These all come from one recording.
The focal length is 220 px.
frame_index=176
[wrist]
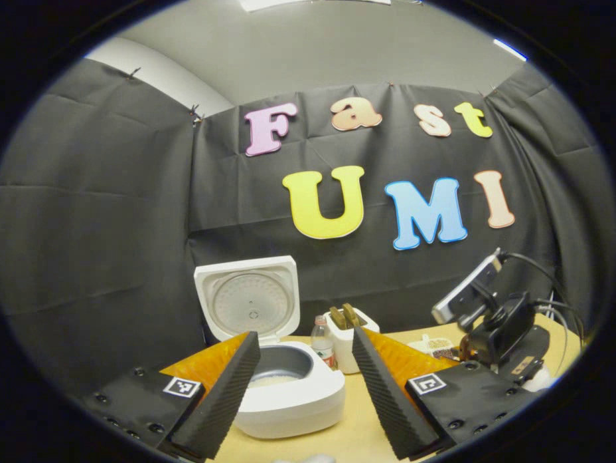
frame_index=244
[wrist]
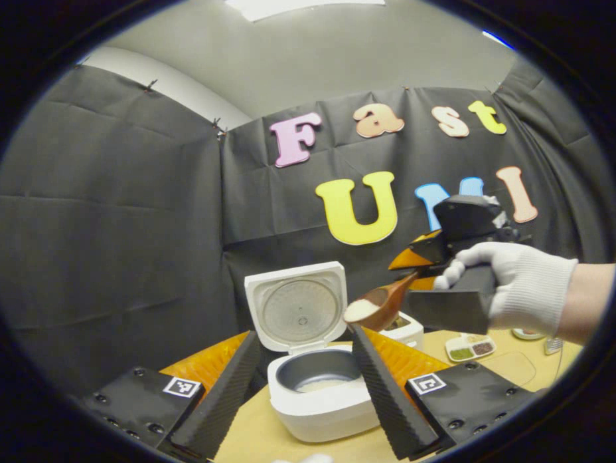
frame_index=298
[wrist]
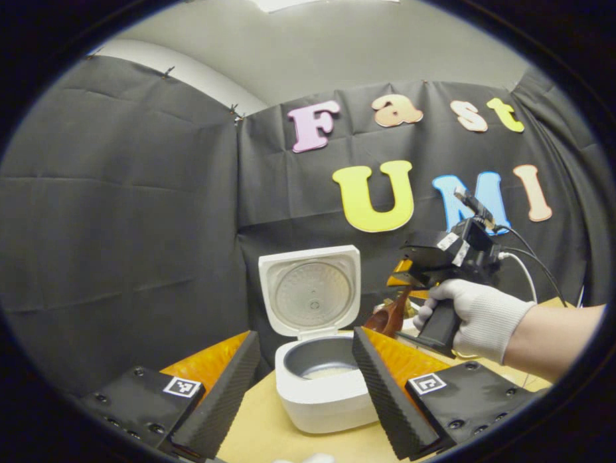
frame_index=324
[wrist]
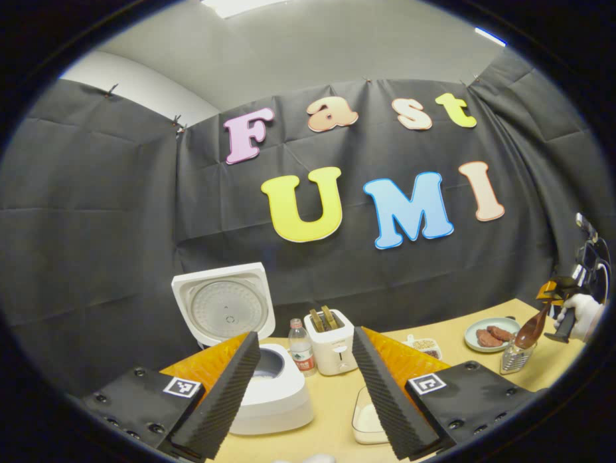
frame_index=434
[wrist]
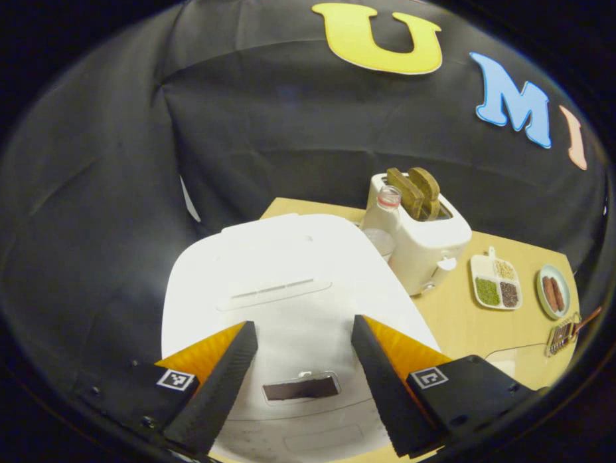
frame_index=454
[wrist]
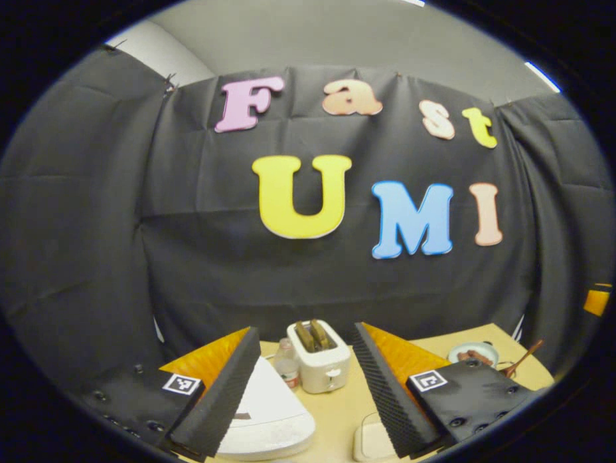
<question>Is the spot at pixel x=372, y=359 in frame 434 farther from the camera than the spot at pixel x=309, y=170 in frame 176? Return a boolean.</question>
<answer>false</answer>
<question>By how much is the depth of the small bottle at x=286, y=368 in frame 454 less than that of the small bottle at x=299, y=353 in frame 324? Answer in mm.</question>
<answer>111</answer>
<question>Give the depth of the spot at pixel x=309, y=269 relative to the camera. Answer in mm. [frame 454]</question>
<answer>777</answer>
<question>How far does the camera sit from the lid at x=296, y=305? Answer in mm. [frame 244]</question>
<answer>533</answer>
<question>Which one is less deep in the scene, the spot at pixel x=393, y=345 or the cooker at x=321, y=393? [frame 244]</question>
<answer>spot at pixel x=393, y=345</answer>
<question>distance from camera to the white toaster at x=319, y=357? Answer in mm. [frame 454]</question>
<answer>470</answer>
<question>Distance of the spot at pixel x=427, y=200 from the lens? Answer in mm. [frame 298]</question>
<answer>830</answer>
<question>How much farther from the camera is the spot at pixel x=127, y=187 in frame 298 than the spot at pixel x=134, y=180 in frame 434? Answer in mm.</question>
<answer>78</answer>
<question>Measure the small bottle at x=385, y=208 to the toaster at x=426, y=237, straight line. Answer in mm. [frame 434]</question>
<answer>94</answer>
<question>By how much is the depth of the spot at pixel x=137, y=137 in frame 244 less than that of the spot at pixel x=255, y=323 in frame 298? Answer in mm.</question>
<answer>403</answer>
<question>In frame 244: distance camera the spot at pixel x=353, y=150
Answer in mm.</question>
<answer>980</answer>
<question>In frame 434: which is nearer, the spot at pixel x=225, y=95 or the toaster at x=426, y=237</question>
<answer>toaster at x=426, y=237</answer>
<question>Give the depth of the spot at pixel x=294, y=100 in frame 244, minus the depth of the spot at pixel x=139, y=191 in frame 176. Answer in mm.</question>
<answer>1561</answer>
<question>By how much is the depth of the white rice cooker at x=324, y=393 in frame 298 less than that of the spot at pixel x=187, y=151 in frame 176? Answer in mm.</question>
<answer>752</answer>
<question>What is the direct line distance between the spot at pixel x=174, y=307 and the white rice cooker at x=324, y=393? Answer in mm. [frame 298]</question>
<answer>687</answer>
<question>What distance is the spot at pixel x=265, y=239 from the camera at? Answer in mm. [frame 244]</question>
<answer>1038</answer>
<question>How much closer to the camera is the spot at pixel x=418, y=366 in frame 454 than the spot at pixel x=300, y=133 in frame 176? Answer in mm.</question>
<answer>905</answer>
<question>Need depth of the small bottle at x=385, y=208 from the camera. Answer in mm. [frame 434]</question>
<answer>313</answer>
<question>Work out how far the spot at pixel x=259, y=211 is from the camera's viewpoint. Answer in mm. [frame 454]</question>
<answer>758</answer>
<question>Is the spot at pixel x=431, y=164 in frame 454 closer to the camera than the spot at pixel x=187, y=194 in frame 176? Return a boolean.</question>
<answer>true</answer>
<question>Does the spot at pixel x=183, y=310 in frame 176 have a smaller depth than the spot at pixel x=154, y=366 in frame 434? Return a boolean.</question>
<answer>false</answer>
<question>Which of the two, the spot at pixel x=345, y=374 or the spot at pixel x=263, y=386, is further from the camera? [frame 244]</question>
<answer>spot at pixel x=263, y=386</answer>
